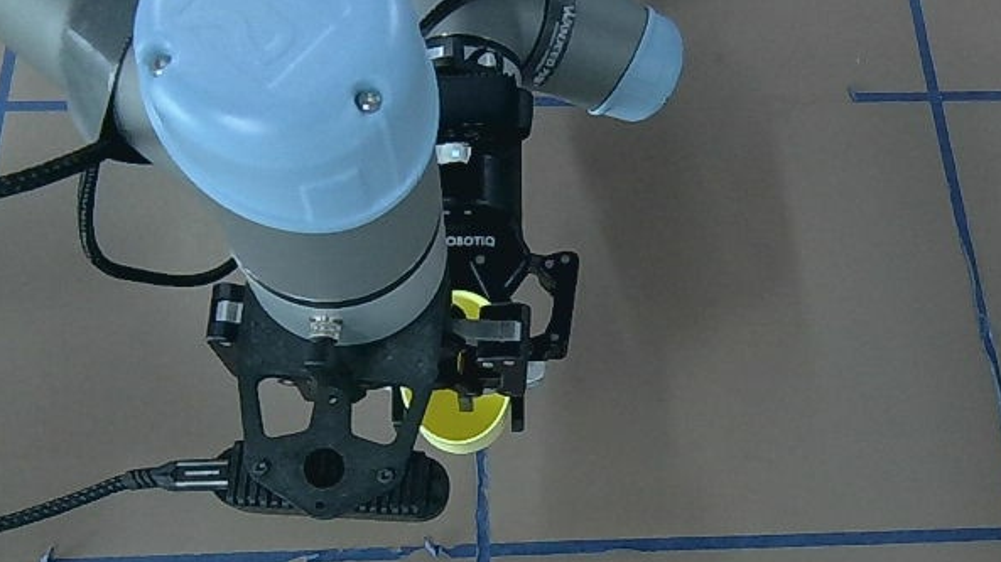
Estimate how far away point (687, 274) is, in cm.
93.5
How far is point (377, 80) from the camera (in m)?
0.30
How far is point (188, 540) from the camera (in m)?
0.83
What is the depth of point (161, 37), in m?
0.30
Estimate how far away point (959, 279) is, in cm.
95.1
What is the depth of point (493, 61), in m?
0.69
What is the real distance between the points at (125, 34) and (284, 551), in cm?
55.1
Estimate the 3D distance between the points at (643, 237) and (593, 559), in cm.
27.6
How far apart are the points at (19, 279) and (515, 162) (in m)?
0.46
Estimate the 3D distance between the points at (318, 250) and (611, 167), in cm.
65.3
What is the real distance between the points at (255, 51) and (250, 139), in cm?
2.3
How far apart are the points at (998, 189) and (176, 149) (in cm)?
81.8
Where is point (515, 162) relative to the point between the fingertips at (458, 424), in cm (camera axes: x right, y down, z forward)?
3.2, -15.5, 2.5
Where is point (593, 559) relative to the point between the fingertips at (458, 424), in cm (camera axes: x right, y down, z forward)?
8.1, 9.9, 17.4
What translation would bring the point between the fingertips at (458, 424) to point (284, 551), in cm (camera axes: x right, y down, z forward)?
-13.8, 9.2, 16.3
